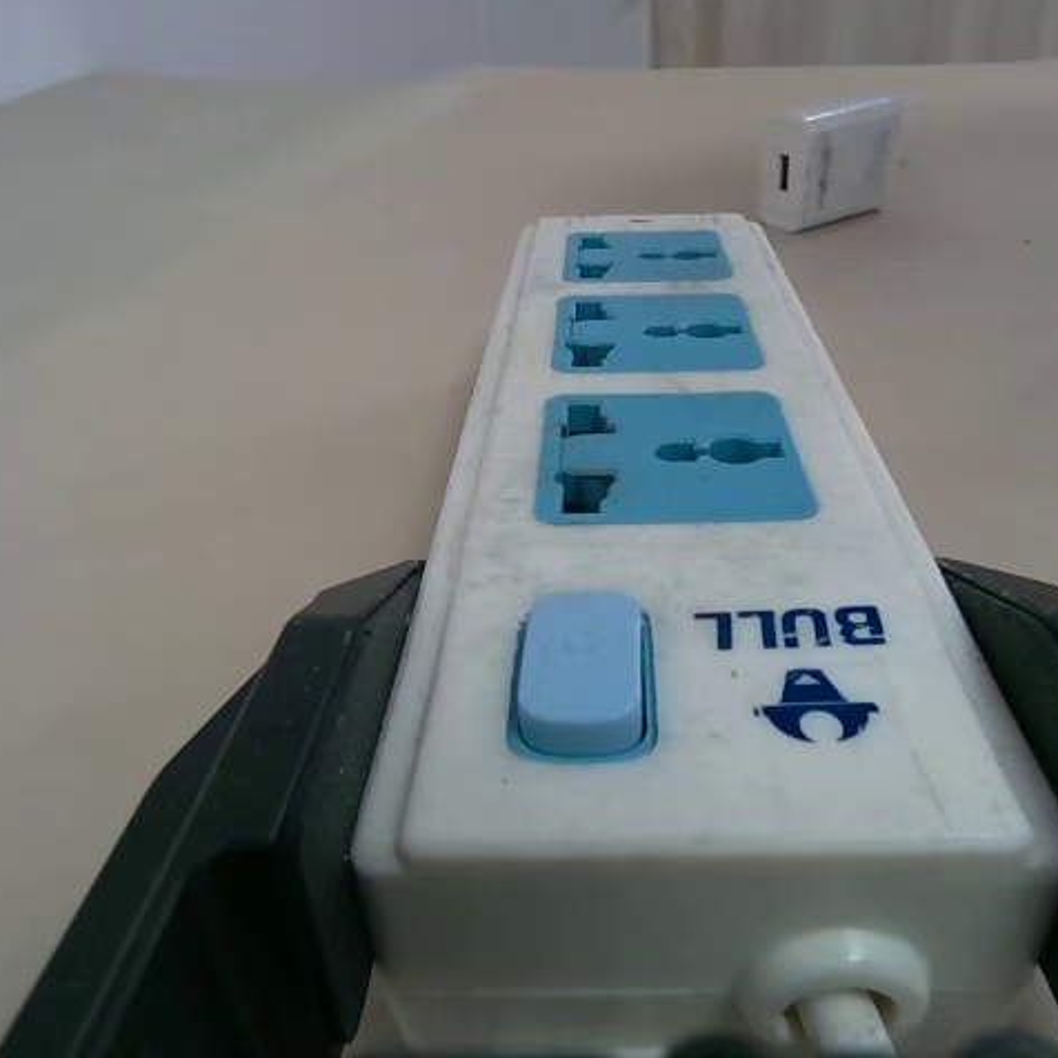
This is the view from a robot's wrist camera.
Q1. From the camera's view, which of right or left makes the statement 'the white charger lies to the ___ of the blue switch' true?
A1. right

Q2. If the white charger tows the blue switch behind it, which way is the pair heading in the image, left or right?
A2. right

Q3. To move the power strip toward the middle of the image, do I slide it left or right?
A3. left

Q4. Using a camera frame where z increases straight out from the lens, is the z value of the power strip larger than that of the white charger?
A4. no

Q5. If held right in front of the wrist camera, which would block more of the view, the white charger or the blue switch?
A5. the white charger

Q6. Scanned at equal distance, which of the white charger or the blue switch would fill fewer pixels of a time-of-flight sensor's image?
A6. the blue switch

